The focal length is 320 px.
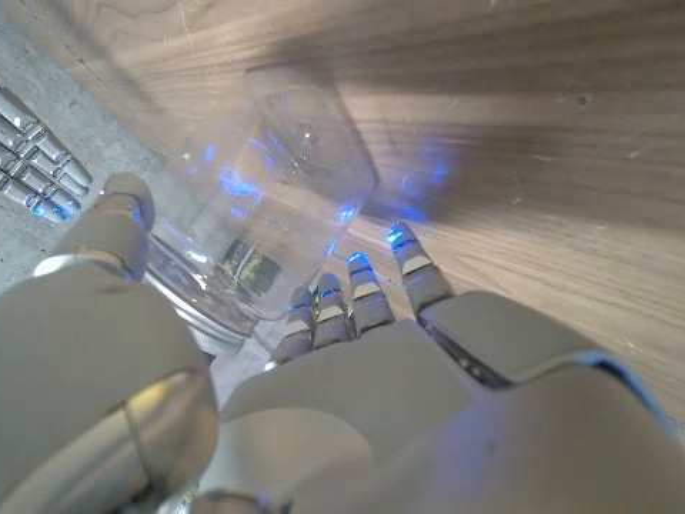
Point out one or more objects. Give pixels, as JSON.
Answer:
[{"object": "jar", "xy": [280, 186]}]

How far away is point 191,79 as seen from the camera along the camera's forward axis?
0.249 m

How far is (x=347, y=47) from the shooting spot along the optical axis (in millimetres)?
132

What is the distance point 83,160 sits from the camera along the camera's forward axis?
2.119 ft

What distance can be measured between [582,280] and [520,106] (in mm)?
91

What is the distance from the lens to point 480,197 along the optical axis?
6.09 inches

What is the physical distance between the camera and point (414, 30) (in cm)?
11.0

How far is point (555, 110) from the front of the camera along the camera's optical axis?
10.4 cm

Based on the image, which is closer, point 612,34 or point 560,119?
point 612,34

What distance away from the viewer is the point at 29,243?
620 mm

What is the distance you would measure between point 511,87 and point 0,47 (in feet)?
2.683

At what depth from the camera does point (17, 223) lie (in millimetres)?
599

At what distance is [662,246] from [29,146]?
43.2cm

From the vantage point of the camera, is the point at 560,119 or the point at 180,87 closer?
the point at 560,119

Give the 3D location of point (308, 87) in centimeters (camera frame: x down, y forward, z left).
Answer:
(-7.5, 15.5, 1.7)

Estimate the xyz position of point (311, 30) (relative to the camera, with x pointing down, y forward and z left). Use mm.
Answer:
(-87, 136, 14)

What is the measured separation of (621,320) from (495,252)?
2.39 inches

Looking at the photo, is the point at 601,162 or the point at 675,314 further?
the point at 675,314
